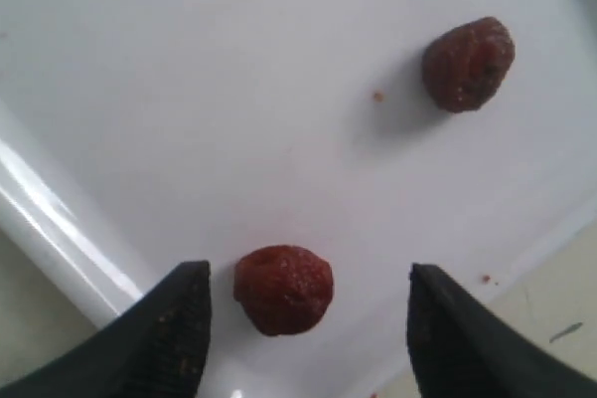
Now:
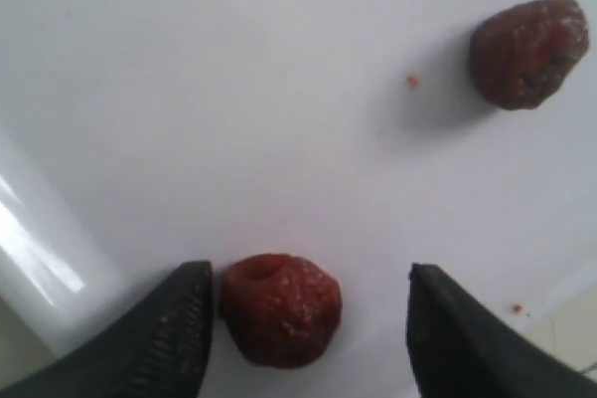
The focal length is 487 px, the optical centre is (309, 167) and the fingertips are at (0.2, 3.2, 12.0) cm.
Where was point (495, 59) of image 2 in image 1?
[439, 73]
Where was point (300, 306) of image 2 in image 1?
[297, 282]
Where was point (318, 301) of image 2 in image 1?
[312, 278]
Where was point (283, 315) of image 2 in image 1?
[283, 290]
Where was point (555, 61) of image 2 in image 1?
[487, 70]
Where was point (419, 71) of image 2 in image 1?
[383, 87]
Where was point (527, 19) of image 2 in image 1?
[460, 40]
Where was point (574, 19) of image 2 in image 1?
[497, 36]
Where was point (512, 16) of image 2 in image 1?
[449, 38]
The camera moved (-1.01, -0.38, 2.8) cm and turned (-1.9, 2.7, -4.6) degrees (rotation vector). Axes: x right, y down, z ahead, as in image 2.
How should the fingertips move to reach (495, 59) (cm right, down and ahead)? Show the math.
Match in image 1: (439, 73)
Lens distortion: small
Without the rotation = (439, 73) rotated by (1.9, -2.7, 4.6) degrees = (423, 67)
Disparity in x = 423 - 495 = -72 px
Pixels from centre = 423 - 309 = 114 px
Depth = (focal length * move right - pixels from centre * move ahead) / disparity = (487 * (-1.01) - 114 * 2.8) / (-72) = (-491.87 - 319.2) / (-72) = -811.07 / (-72) = 11.3 cm
Right of the camera = (x - centre x) * depth / focal length = (495 - 309) * 11.3 / 487 = 4.3 cm
Down from the camera = (y - centre y) * depth / focal length = (59 - 167) * 11.3 / 487 = -2.5 cm
Offset = (right, down, depth) - fingertips = (4.3, -2.5, 11.3) - (0.2, 3.2, 12.0) = (4.1, -5.7, -0.7) cm
Would the fingertips close on that exact spot? no
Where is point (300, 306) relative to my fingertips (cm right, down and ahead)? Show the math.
Match in image 1: (297, 282)
Lens distortion: small
Without the rotation = (297, 282) rotated by (1.9, -2.7, 4.6) degrees = (266, 263)
Disparity in y = 263 - 306 = -43 px
Pixels from centre = 263 - 167 = 96 px
Depth = (focal length * move down - pixels from centre * move ahead) / disparity = (487 * (-0.38) - 96 * 2.8) / (-43) = (-185.06 - 268.8) / (-43) = -453.86 / (-43) = 10.6 cm
Right of the camera = (x - centre x) * depth / focal length = (300 - 309) * 10.6 / 487 = -0.2 cm
Down from the camera = (y - centre y) * depth / focal length = (306 - 167) * 10.6 / 487 = 3.0 cm
Offset = (right, down, depth) - fingertips = (-0.2, 3.0, 10.6) - (0.2, 3.2, 12.0) = (-0.4, -0.2, -1.4) cm
Would the fingertips close on that exact spot? yes
